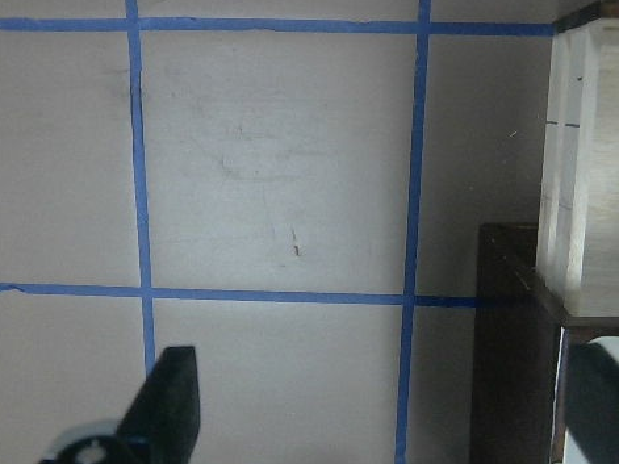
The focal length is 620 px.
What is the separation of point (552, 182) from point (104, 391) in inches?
17.70

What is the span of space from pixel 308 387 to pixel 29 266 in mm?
278

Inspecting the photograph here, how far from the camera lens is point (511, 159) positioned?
512mm

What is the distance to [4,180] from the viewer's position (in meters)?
0.550

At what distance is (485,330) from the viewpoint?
0.511 m

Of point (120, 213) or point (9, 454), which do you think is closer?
point (120, 213)

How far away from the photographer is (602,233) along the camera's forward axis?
39.8 centimetres

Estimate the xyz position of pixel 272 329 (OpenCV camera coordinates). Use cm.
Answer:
(-3.3, 8.9, 57.1)

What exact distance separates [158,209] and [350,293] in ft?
0.610

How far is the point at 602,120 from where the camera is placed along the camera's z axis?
38.3 centimetres

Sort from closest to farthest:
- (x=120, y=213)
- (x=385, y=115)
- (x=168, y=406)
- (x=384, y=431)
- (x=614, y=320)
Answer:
(x=168, y=406)
(x=614, y=320)
(x=385, y=115)
(x=120, y=213)
(x=384, y=431)

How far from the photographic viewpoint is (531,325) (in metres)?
0.379

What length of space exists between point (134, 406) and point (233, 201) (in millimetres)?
427

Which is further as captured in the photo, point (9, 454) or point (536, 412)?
point (9, 454)

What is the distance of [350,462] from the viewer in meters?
0.602

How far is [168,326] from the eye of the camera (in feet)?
1.895

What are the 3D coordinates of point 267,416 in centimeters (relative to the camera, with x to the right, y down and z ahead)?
(-4.0, 17.4, 59.6)

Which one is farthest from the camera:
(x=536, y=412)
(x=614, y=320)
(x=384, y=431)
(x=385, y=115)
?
(x=384, y=431)

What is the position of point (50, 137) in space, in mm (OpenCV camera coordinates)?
(-223, -82, 537)

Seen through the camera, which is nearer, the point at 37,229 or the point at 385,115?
the point at 385,115

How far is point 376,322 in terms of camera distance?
561mm

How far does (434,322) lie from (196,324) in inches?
8.56

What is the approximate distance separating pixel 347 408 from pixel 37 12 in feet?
1.447
